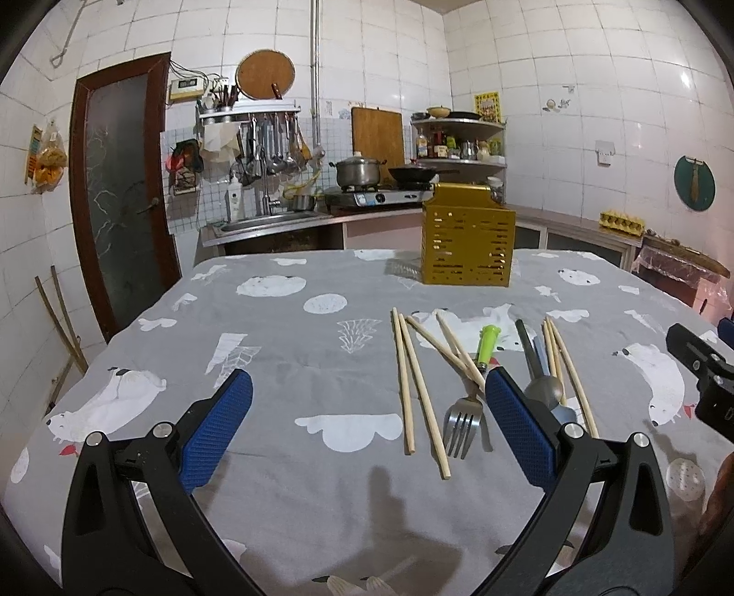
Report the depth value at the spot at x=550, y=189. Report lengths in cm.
~164.8 cm

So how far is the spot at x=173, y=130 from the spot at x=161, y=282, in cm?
~88.9 cm

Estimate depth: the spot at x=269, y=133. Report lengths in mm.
~1373 mm

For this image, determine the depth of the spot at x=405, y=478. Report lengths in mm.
~154 mm

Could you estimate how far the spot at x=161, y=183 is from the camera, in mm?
~1171 mm

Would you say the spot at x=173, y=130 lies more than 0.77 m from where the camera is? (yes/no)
Yes

